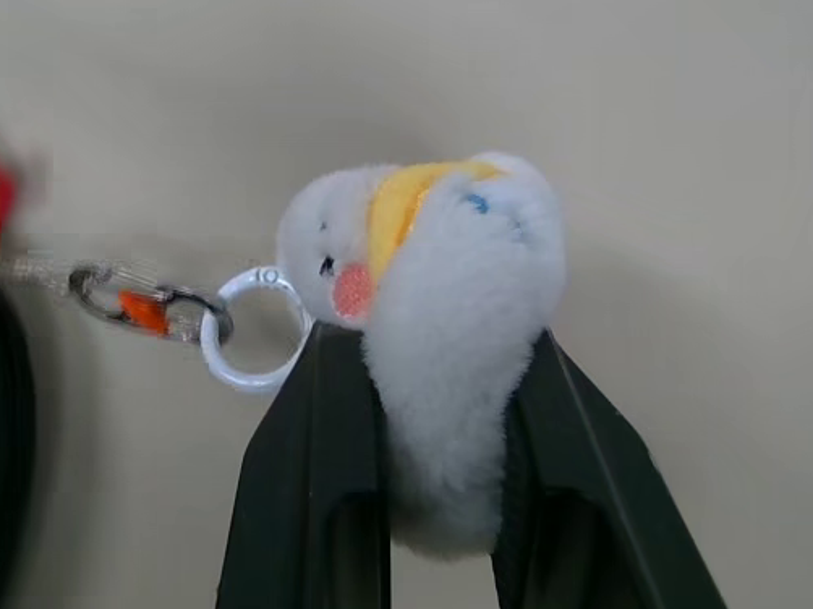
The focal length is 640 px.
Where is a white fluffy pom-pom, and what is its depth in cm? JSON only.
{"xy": [438, 308], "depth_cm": 6.7}
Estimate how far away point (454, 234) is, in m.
0.071
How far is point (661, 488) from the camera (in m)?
0.061
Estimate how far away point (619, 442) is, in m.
0.062
